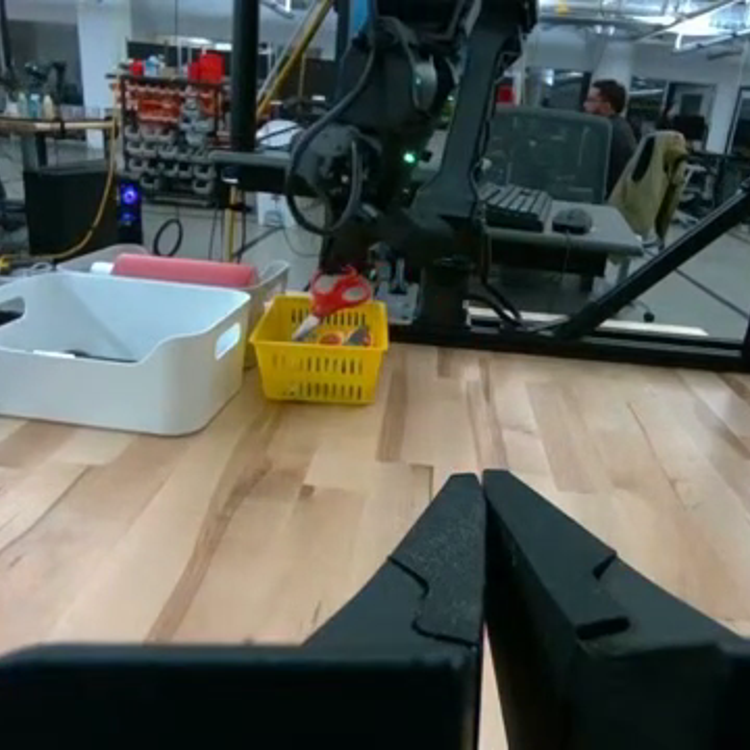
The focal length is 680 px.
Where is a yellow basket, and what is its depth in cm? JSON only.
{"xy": [321, 373], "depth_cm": 56.7}
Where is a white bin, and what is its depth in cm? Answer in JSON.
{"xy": [155, 365], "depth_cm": 47.3}
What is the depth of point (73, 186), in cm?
353.1
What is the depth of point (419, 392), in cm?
62.3
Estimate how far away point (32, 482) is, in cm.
43.2
